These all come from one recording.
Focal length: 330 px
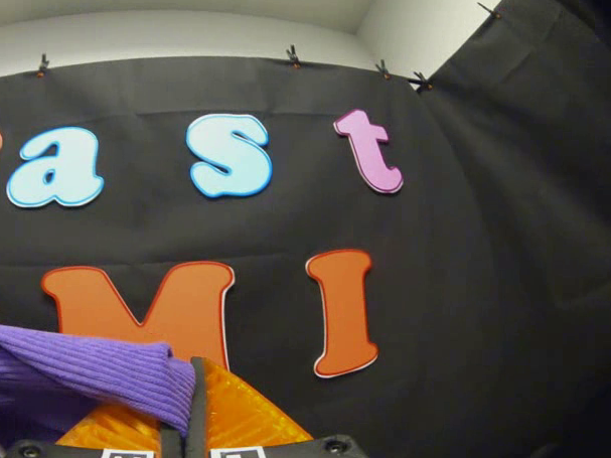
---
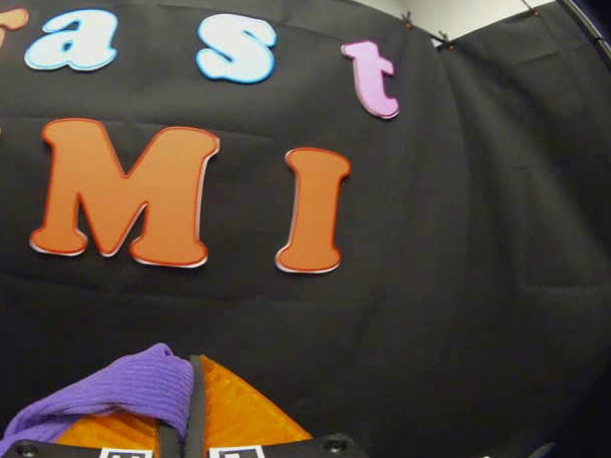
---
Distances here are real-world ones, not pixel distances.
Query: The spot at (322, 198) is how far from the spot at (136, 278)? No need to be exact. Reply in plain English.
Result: 0.46 metres
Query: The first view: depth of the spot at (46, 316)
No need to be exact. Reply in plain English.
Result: Depth: 0.44 metres.
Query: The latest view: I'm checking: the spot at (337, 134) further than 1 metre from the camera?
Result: No
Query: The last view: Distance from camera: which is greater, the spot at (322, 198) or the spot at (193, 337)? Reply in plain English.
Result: The spot at (322, 198) lies farther out.
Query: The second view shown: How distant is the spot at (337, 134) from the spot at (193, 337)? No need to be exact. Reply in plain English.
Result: My estimate is 0.64 metres.
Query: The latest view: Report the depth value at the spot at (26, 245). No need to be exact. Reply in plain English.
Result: Looks like 0.46 metres.
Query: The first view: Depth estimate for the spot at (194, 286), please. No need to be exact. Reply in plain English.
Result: About 0.58 metres.
